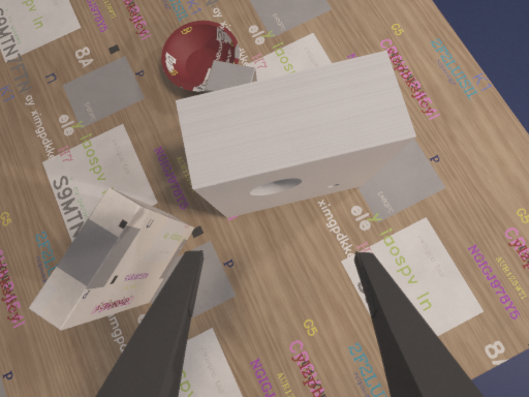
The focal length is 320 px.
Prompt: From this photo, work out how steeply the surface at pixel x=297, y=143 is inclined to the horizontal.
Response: Approximately 0 deg.

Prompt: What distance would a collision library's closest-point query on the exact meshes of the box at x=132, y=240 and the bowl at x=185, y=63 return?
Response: Approximately 14 cm.

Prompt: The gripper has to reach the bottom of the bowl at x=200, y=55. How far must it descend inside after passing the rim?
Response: Approximately 2 cm.

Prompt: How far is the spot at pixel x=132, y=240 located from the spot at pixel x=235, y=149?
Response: Approximately 10 cm.

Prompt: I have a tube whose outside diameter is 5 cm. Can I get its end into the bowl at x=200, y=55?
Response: Yes.

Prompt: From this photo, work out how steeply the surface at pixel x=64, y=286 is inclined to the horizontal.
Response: Approximately 0 deg.

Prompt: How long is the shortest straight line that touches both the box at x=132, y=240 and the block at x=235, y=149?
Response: Approximately 4 cm.

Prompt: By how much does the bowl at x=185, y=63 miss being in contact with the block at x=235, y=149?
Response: Approximately 7 cm.

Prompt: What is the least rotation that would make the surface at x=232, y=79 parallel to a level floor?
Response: Approximately 0 deg.

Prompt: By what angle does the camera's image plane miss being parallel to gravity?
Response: Approximately 79 deg.

